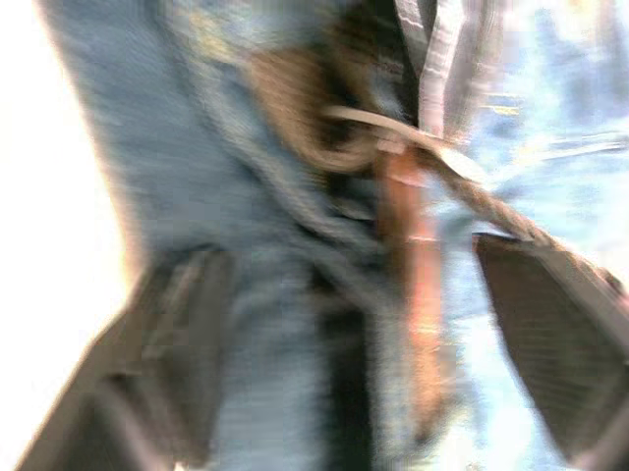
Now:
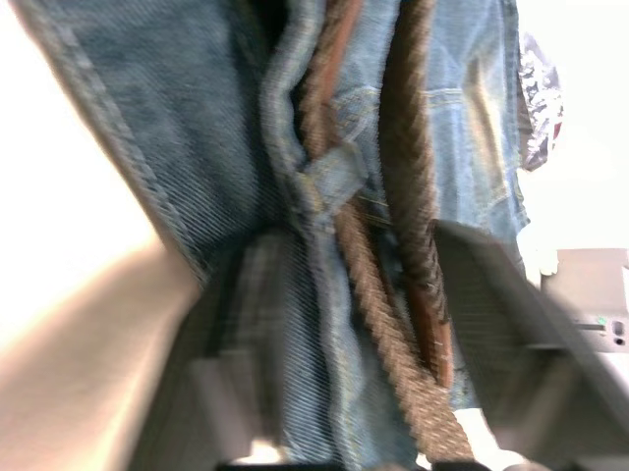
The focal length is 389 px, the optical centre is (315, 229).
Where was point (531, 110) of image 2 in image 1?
out of view
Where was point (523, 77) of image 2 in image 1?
out of view
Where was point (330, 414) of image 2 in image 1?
out of view
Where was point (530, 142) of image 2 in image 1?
out of view
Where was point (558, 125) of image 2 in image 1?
out of view
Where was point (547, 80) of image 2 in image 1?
out of view
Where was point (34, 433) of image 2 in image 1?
out of view
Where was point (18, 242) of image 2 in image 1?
out of view
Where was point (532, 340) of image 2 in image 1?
on the gripper
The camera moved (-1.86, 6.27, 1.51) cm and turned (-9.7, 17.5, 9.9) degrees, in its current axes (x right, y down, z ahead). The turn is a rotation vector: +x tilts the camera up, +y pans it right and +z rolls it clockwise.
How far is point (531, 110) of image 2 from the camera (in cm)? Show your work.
Match in image 1: out of view, so can't triangulate
Estimated depth ≈ 49.3 cm
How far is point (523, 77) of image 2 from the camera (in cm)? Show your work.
Match in image 1: out of view, so can't triangulate
Estimated depth ≈ 47.3 cm
